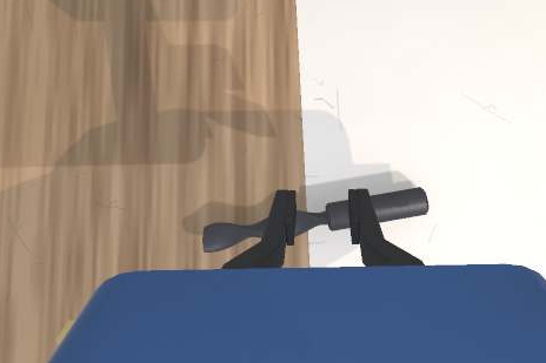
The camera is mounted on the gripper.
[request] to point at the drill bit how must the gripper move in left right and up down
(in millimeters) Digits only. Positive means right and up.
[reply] [5, -18]
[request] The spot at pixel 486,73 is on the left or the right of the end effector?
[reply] right
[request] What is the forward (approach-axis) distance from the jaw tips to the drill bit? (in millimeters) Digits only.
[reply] 16
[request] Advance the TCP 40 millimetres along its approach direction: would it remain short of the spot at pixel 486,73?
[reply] yes
